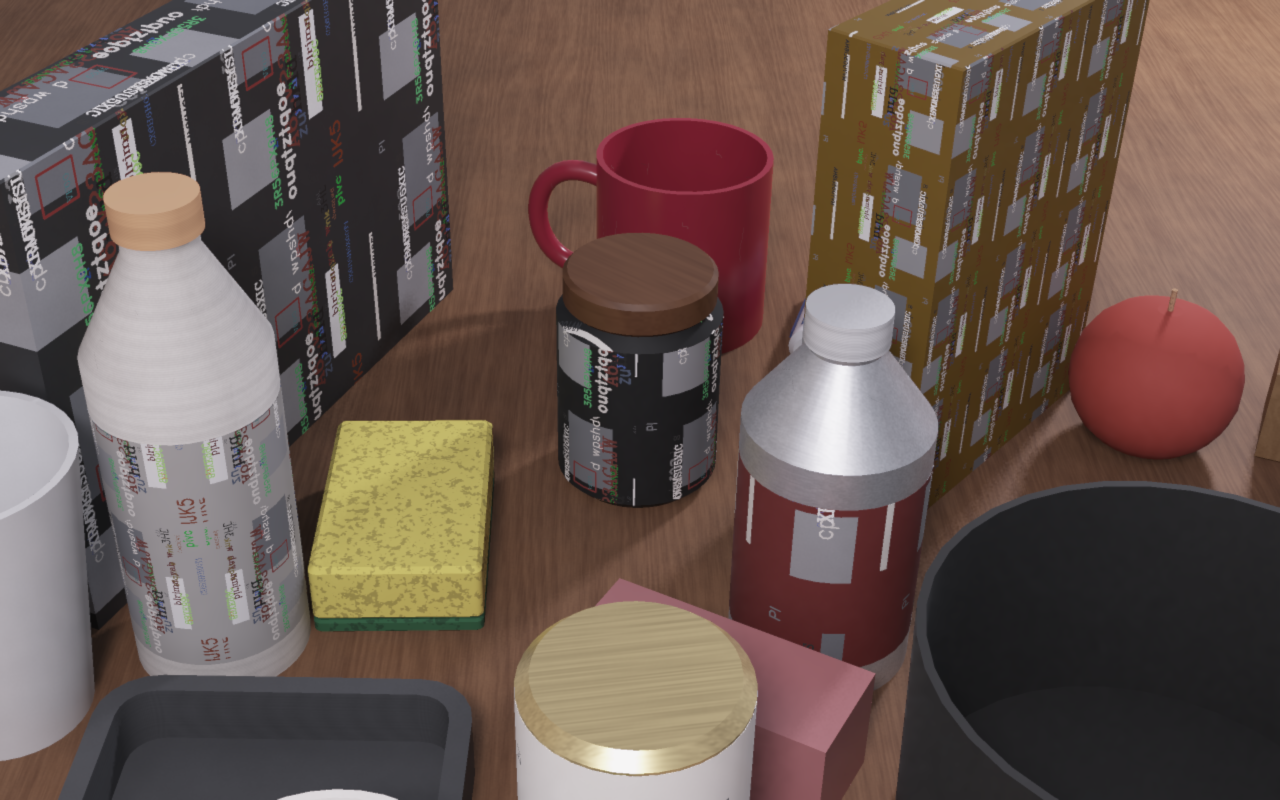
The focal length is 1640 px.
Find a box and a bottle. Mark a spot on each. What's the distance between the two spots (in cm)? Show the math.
Box: pixel (974, 194), depth: about 62.0 cm
Bottle: pixel (192, 445), depth: about 54.3 cm
Gap across the image: about 29.0 cm
Depth gap = 62.0 - 54.3 = 7.7 cm
Distance = sqrt(gap across the image^2 + depth gap^2) = sqrt(29.0^2 + 7.7^2) = 30.0 cm
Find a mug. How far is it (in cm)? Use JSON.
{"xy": [677, 214], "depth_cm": 75.7}
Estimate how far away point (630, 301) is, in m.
0.646
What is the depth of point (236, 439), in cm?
55.0
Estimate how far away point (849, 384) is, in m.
0.550
